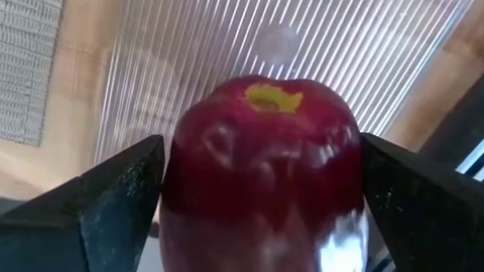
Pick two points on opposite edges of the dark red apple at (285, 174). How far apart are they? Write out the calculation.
True span ≈ 5.6 cm
Endpoints: (166, 174), (361, 174)
Apparent span = 361 - 166 = 195 px
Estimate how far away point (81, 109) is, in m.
0.138
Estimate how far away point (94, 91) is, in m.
0.133
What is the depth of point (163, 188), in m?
0.096
